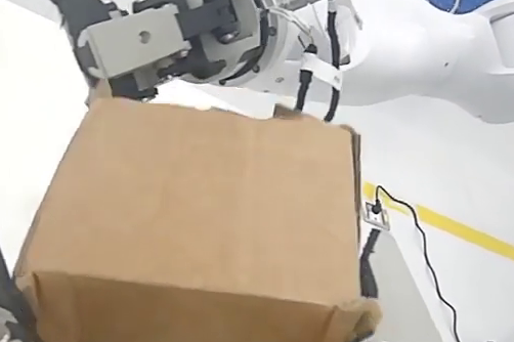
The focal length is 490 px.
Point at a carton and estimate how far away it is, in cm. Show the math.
Location: (199, 238)
Opposite edges: (15, 277), (378, 313)
Size in pixels = sqrt((378 - 15)^2 + (313 - 277)^2) = 365 px
Real size: about 7.2 cm
Distance = focal length * real size / size in pixels = 490 * 7.2 / 365 = 9.7 cm
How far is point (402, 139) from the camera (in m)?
2.38
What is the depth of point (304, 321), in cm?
9.9
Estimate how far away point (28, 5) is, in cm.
182.3
